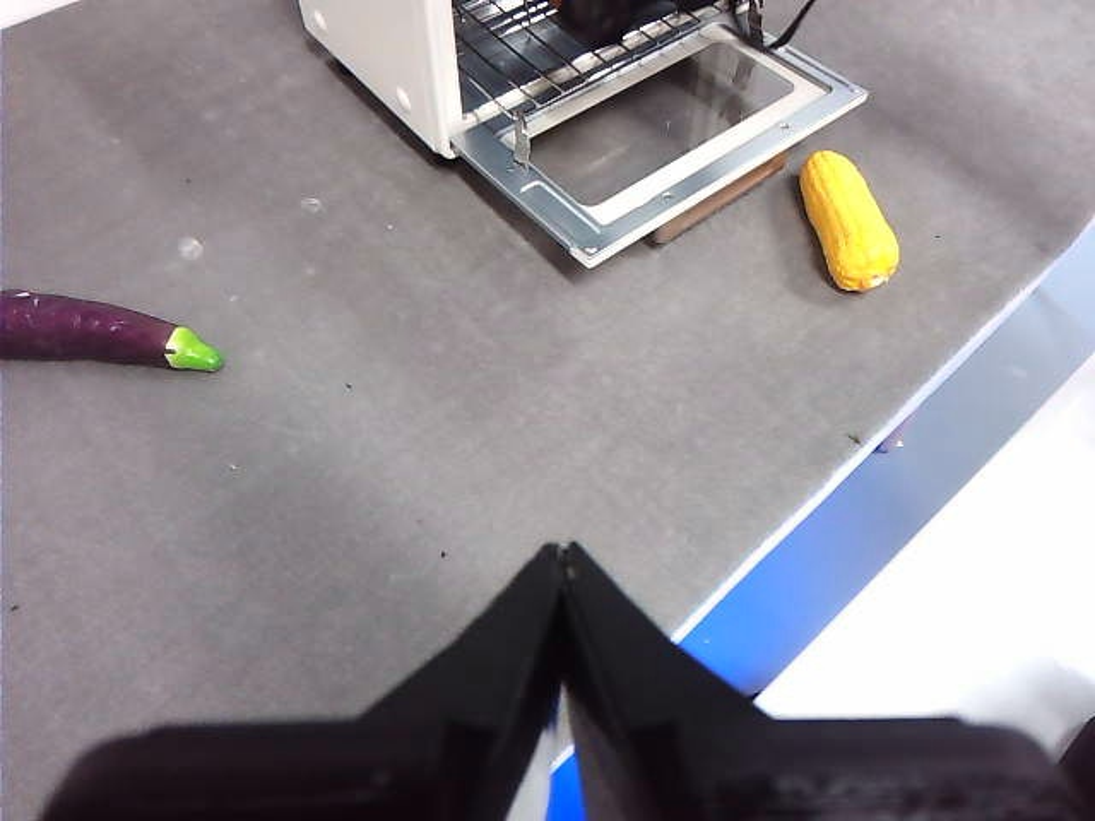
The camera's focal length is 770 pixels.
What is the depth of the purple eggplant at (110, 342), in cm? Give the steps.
Real span: about 3.7 cm
Edge pixels: (109, 362), (113, 306)
Apparent span = sqrt((113 - 109)^2 + (362 - 306)^2) = 56 px
Distance = focal length * real span / apparent span = 770 * 3.7 / 56 = 50.9 cm
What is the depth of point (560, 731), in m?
0.330
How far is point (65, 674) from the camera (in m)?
0.412
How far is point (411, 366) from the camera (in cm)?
52.1
